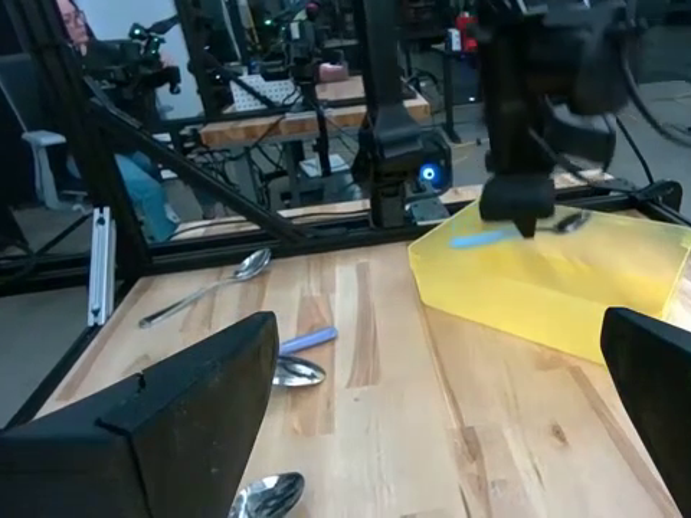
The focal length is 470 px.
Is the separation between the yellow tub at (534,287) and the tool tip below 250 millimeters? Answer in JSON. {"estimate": false}
